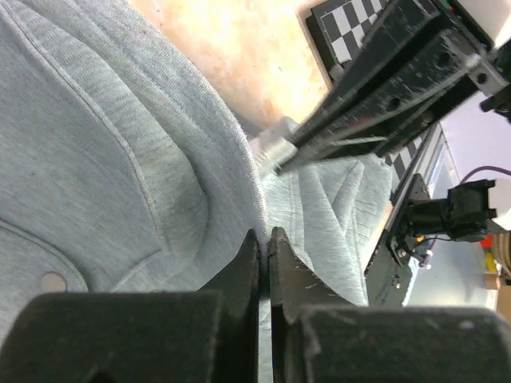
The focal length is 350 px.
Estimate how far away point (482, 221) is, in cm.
50.1
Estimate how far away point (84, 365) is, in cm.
3.0
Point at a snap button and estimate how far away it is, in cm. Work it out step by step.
Position in the image: (52, 282)
Endpoints: (40, 282), (66, 282)
Size in the image = 66 - 40 = 26 px
Real size ≈ 1.5 cm
Depth = focal length × real size / size in the image = 350 × 1.5 / 26 = 20.2 cm
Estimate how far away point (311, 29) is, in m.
0.46
